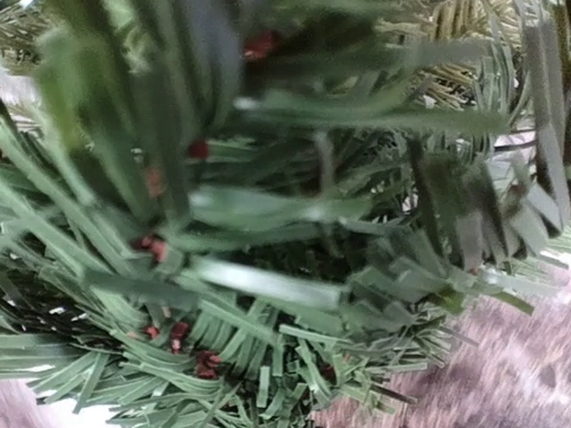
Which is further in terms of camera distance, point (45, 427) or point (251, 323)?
point (45, 427)

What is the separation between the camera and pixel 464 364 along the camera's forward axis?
0.683 feet

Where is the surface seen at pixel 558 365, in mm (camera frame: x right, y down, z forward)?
(175, 92, 204)

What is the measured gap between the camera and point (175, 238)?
0.060 metres

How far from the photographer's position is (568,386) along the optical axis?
197 mm

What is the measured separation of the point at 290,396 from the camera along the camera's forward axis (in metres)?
0.079

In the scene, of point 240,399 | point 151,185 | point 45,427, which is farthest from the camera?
point 45,427

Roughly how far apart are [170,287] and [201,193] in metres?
0.017

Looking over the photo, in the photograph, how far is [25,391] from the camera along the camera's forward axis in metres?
0.198

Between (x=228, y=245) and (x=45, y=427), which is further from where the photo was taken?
(x=45, y=427)

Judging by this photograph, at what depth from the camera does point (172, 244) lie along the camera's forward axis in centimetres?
6.0

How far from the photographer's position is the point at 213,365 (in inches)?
2.92

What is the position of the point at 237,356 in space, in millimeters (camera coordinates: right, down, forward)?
(-9, 27, 74)

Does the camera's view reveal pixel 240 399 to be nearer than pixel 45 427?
Yes

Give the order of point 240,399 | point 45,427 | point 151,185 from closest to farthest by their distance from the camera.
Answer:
point 151,185 < point 240,399 < point 45,427

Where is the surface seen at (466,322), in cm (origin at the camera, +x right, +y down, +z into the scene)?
(10.9, 6.3, 22.0)

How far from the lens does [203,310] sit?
0.067 m

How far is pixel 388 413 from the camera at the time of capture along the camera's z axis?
19.7cm

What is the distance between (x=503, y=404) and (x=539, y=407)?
0.028m

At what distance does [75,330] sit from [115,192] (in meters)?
0.036

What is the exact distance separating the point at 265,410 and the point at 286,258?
0.035 m

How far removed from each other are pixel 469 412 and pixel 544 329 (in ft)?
0.245

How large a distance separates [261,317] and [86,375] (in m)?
0.042
